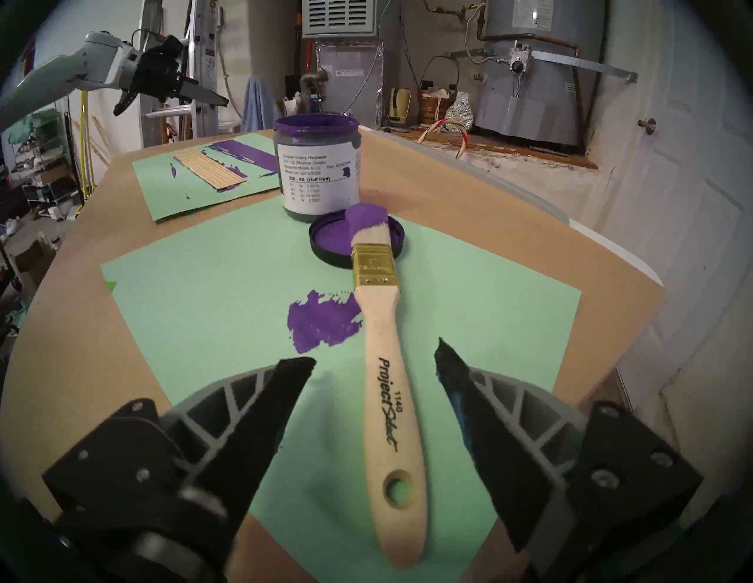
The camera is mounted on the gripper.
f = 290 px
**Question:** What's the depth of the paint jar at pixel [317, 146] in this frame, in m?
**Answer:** Maybe 0.205 m.

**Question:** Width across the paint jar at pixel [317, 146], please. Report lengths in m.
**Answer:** Approximately 0.066 m.

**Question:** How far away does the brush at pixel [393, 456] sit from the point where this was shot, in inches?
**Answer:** Estimated at 3.8 in.

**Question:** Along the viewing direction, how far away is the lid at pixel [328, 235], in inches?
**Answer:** About 8.7 in from the camera.

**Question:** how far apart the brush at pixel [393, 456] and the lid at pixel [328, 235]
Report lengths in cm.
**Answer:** 16.4 cm or so.

